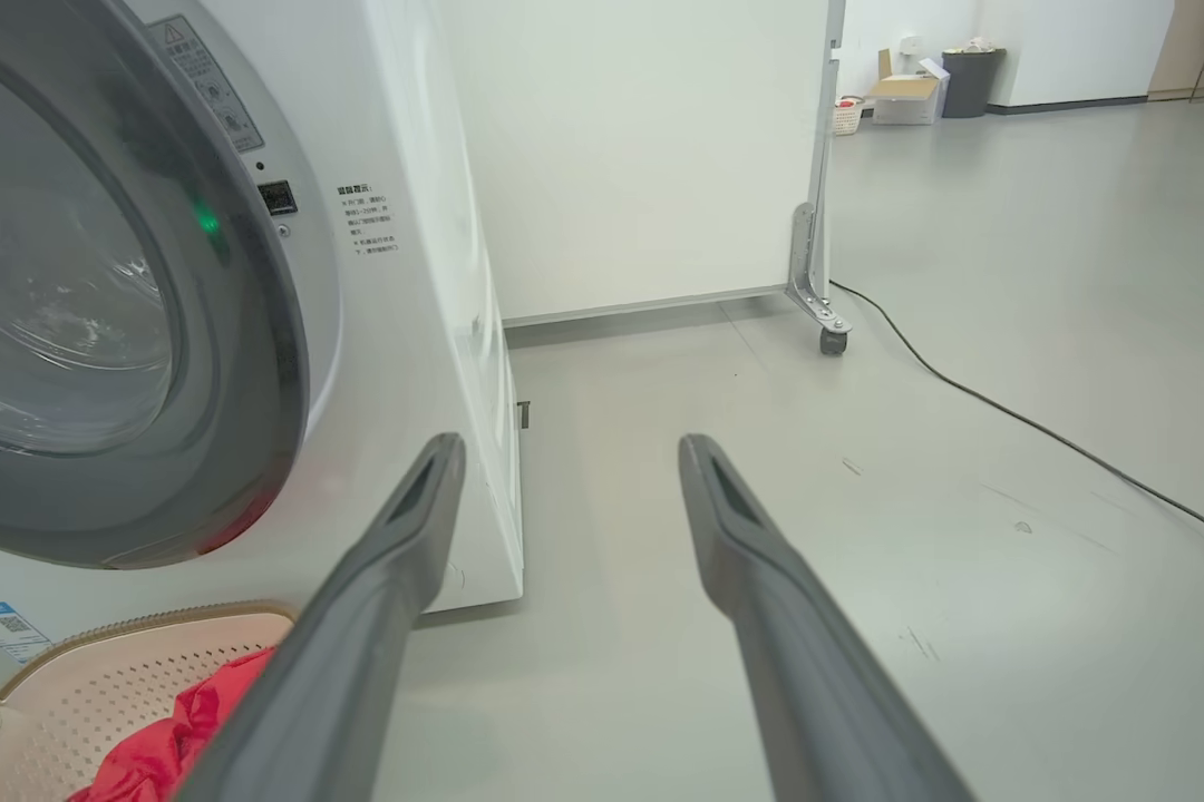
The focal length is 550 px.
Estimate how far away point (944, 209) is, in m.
1.444
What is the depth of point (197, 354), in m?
0.318
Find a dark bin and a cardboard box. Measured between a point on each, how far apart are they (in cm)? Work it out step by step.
Dark bin: pixel (969, 68), depth ≈ 229.4 cm
Cardboard box: pixel (910, 96), depth ≈ 236.4 cm
Gap in the image plane ≈ 25.2 cm
Depth gap = 236.4 - 229.4 = 7.0 cm
Distance = √(gap in the image plane² + depth gap²) = √(25.2² + 7.0²) = 26.2 cm
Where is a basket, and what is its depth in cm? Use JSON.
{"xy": [102, 683], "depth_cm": 46.2}
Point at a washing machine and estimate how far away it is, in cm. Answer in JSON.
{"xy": [136, 148], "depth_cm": 24.9}
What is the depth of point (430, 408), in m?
0.417
